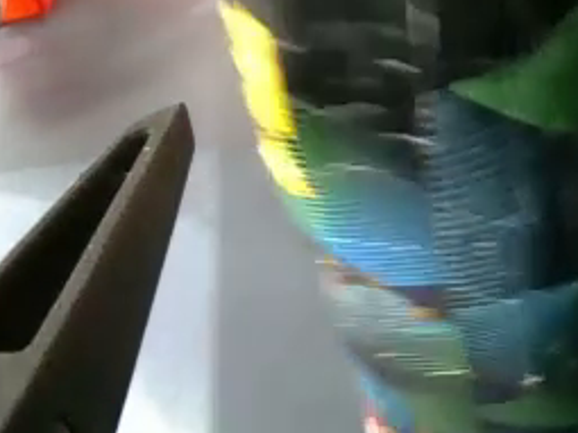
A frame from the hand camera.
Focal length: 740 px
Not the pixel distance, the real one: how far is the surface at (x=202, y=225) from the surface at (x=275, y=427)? ~0.08 meters.
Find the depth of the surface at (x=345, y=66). ~0.07 meters.
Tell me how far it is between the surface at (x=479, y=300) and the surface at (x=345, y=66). ~0.04 meters.
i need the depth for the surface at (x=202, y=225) ~0.27 meters.
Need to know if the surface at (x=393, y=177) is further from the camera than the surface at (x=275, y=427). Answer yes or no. No.
